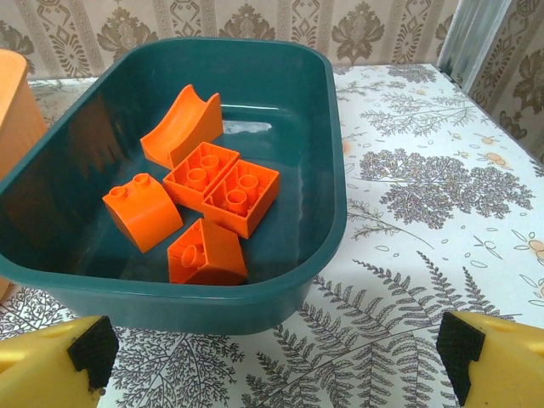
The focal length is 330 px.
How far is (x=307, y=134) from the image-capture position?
11.30 inches

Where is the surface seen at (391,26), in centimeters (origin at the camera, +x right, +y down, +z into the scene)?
(15.0, -22.7, 42.1)

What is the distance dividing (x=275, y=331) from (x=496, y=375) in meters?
0.119

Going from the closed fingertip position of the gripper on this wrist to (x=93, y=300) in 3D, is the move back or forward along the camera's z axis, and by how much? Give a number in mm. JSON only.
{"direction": "forward", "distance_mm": 42}

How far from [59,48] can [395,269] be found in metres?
0.435

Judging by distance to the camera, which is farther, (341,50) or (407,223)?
(341,50)

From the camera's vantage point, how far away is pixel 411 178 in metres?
0.264

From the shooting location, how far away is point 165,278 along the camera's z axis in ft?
0.635

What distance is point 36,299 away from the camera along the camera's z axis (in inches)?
7.32

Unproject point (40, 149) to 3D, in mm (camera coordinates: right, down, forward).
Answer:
(-124, -29, 173)

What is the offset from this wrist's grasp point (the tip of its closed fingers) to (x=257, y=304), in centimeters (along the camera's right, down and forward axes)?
(-0.8, 0.5, 4.0)

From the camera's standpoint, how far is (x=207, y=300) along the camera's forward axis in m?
0.120

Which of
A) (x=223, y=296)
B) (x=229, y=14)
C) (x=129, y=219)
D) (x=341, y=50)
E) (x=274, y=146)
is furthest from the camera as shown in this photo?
(x=341, y=50)

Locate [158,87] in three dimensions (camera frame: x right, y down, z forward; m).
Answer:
(-0.102, -0.103, 0.290)

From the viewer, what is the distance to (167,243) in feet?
0.690

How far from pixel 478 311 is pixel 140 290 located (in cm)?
18.0

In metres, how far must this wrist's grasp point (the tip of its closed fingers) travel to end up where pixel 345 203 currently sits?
0.072

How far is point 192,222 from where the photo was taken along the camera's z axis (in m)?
0.223

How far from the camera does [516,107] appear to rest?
0.377 meters

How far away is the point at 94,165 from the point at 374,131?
9.25 inches

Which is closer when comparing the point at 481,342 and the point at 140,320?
the point at 481,342

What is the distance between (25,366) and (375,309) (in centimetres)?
16.4

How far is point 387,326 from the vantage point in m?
0.179

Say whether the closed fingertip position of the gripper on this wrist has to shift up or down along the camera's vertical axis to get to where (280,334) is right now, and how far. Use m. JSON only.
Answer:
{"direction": "down", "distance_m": 0.034}

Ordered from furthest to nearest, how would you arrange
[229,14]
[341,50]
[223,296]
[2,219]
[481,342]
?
[341,50]
[229,14]
[2,219]
[223,296]
[481,342]

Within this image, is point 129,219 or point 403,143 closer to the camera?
point 129,219

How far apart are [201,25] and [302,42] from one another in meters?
0.125
